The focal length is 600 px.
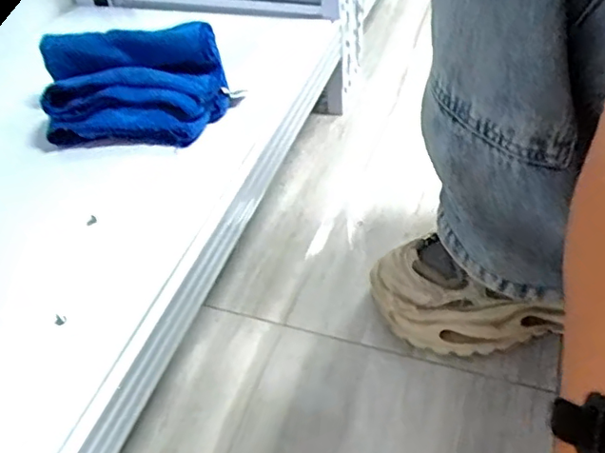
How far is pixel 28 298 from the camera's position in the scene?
0.675m

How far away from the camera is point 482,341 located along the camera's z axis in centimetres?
53.8

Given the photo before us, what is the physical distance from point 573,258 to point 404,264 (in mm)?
223

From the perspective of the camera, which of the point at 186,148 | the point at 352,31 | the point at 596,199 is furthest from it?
the point at 352,31

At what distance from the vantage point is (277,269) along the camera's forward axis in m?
0.643

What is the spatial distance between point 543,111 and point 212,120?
0.328 metres

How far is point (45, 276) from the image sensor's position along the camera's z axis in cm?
66.8

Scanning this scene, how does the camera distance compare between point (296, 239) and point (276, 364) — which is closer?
point (276, 364)

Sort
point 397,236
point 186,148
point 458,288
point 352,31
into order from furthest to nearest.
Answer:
point 352,31, point 397,236, point 186,148, point 458,288

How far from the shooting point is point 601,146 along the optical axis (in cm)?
32.0

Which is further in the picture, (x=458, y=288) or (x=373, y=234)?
(x=373, y=234)

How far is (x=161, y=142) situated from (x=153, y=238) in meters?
0.133

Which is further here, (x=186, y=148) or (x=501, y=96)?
(x=186, y=148)

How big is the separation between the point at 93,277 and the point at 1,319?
115mm

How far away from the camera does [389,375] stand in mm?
543

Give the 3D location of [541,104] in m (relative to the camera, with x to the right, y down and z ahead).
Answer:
(0.150, -0.076, 0.372)

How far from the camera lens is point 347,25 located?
2.600 feet

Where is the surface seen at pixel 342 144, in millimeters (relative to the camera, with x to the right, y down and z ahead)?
(55, -111, 803)

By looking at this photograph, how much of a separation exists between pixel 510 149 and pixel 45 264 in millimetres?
508

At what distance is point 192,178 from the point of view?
24.93 inches

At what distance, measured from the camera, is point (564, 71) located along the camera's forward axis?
0.363 m

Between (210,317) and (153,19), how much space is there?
0.502 meters

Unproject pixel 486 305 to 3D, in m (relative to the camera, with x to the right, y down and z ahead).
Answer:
(0.162, 0.069, 0.524)
